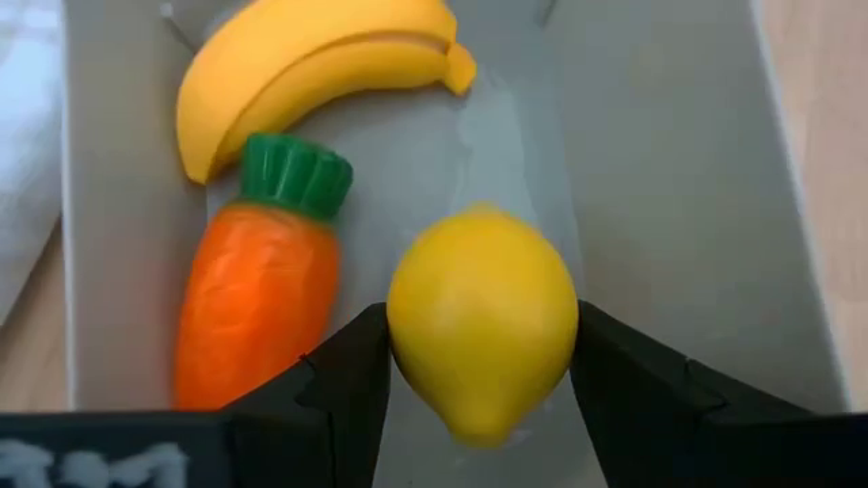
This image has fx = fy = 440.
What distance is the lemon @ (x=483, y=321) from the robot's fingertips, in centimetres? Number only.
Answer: 2.9
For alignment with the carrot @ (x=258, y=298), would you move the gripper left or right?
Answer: left
